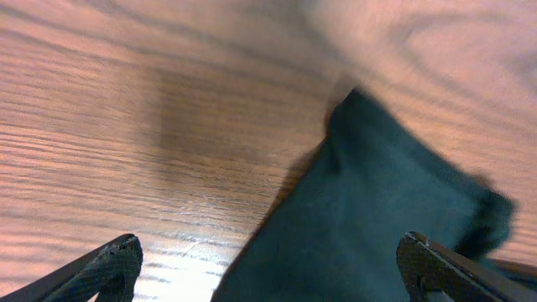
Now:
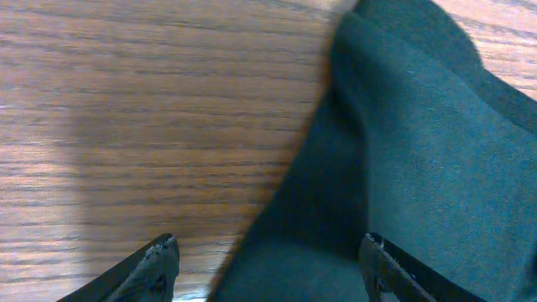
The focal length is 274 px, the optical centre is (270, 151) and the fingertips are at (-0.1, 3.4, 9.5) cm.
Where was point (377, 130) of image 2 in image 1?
[351, 169]
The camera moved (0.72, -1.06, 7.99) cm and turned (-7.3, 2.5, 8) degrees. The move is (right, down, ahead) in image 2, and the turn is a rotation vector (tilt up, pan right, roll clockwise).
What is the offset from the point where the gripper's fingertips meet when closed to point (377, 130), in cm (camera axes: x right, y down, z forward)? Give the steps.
Same point in image 1: (351, 169)
Lens distortion: small
Without the rotation = (351, 169) rotated by (7.3, -2.5, -8) degrees = (338, 124)
Parallax in x = 338 - 377 = -39 px
Pixels from centre = 338 - 270 = 68 px
Depth = (focal length * move right - pixels from centre * move ahead) / parallax = (274 * 0.72 - 68 * 7.99) / (-39) = (197.28 - 543.32) / (-39) = -346.04 / (-39) = 8.9 cm
Right of the camera = (x - centre x) * depth / focal length = (377 - 270) * 8.9 / 274 = 3.5 cm
Down from the camera = (y - centre y) * depth / focal length = (130 - 151) * 8.9 / 274 = -0.7 cm
From the fingertips = (right, down, depth) - fingertips = (3.5, -0.7, 8.9) - (-0.1, 3.4, 9.5) = (3.6, -4.1, -0.6) cm
If I closed now, would that point be between the fingertips? no
